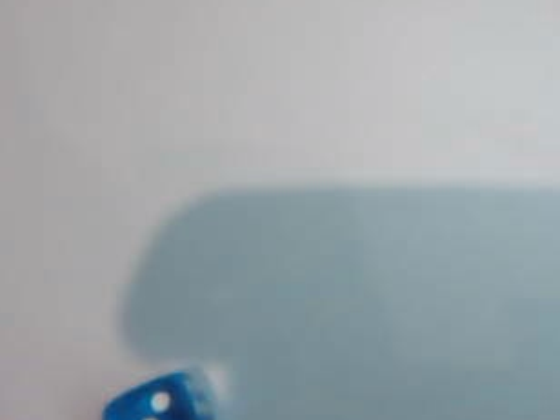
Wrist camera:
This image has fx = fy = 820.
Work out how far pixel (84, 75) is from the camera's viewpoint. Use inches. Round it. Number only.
6

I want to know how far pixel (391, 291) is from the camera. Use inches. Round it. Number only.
5

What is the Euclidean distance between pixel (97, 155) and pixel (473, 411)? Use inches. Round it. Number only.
3

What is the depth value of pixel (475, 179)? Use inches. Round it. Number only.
5

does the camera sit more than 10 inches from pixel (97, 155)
no

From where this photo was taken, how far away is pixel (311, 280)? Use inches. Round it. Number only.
5

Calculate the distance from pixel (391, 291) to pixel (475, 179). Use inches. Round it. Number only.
1

